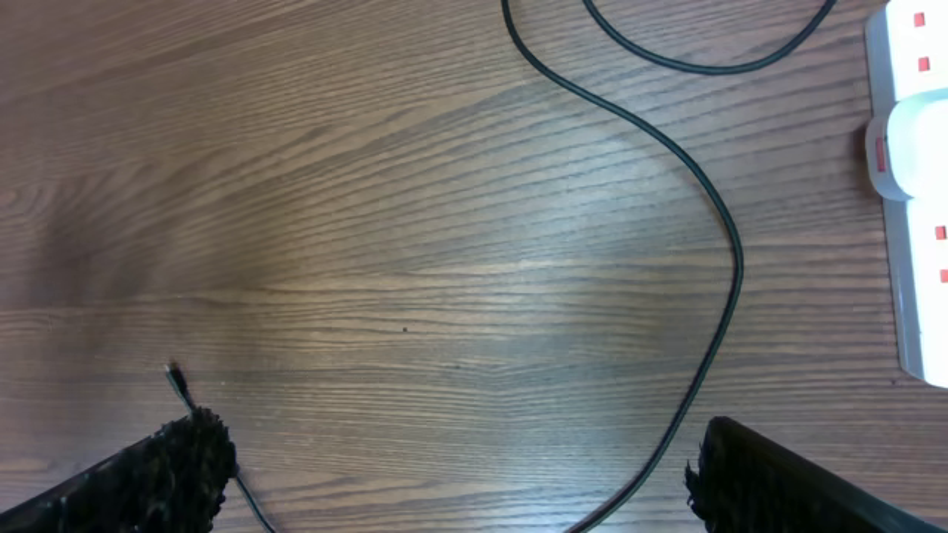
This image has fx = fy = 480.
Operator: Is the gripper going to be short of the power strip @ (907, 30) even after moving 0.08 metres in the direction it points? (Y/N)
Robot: Y
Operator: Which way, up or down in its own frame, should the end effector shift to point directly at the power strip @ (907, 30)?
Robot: up
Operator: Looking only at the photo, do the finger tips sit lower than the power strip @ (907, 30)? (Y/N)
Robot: Y
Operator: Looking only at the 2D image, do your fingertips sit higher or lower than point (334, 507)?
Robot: higher
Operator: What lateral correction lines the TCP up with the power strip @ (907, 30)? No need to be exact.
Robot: right 22 centimetres
